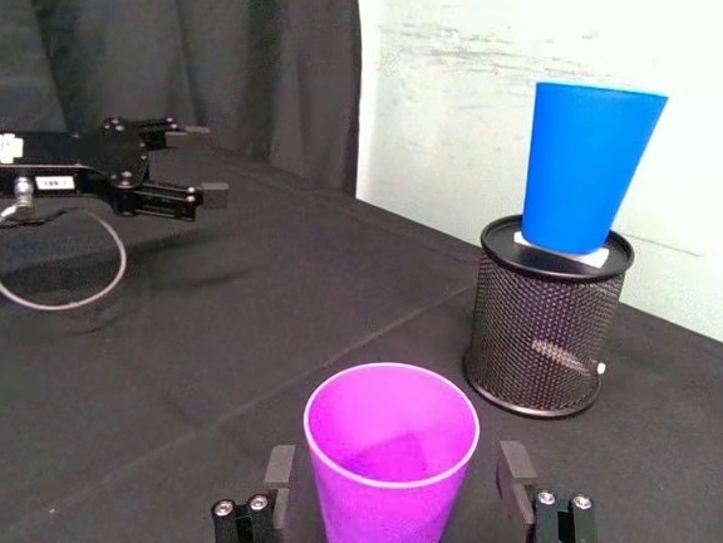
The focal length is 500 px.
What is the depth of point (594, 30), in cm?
63.6
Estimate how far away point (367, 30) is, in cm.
89.7
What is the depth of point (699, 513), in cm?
24.5
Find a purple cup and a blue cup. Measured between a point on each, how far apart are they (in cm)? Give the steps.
Purple cup: pixel (390, 426), depth ≈ 22.0 cm
Blue cup: pixel (591, 133), depth ≈ 23.3 cm
Gap across the image ≈ 16.6 cm
Depth gap = 23.3 − 22.0 = 1.3 cm
Distance = √(gap across the image² + depth gap²) = √(16.6² + 1.3²) = 16.7 cm
